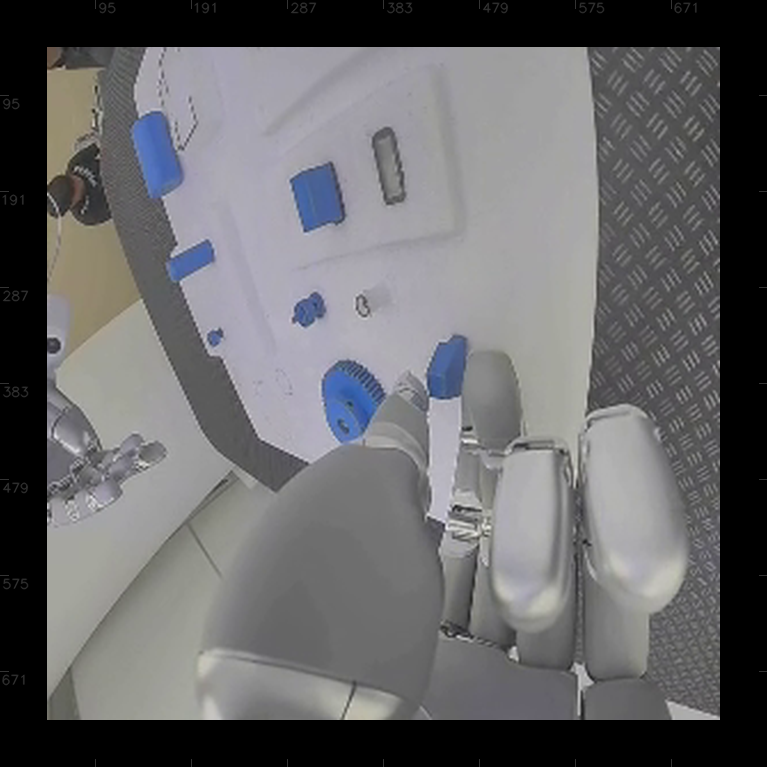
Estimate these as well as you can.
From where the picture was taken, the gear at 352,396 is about 201 millimetres away.
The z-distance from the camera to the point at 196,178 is 227 millimetres.
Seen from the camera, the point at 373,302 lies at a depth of 170 millimetres.
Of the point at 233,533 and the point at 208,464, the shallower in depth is the point at 233,533.
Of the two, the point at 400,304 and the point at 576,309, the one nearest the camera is the point at 576,309.
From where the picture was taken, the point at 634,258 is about 86 millimetres away.
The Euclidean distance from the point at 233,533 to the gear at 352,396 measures 1307 millimetres.
